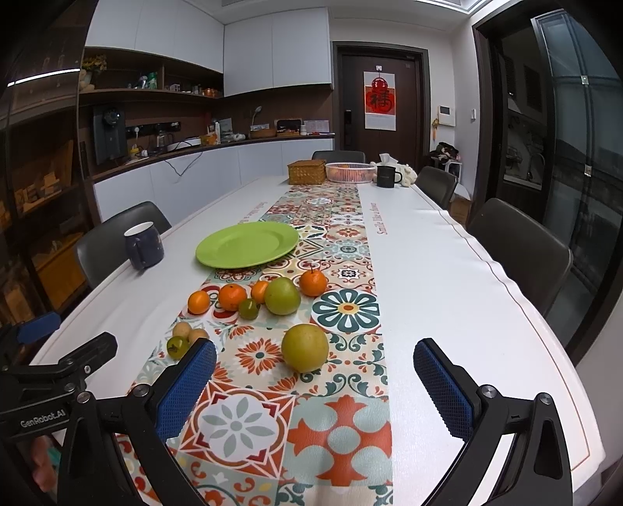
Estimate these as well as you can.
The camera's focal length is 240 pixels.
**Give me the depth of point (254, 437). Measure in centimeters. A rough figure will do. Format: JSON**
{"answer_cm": 17}

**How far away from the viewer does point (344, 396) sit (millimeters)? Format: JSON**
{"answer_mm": 209}

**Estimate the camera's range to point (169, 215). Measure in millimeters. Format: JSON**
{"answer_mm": 1220}

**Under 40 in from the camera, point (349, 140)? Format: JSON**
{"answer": false}

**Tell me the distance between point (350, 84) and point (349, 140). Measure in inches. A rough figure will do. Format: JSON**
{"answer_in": 25}

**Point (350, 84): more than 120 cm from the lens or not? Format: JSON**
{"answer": true}

